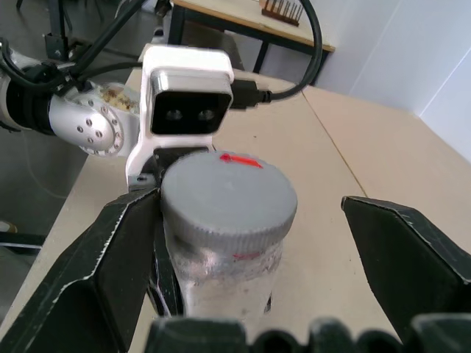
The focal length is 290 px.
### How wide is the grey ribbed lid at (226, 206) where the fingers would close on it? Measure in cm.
4.5 cm

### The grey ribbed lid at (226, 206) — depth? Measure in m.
0.094 m

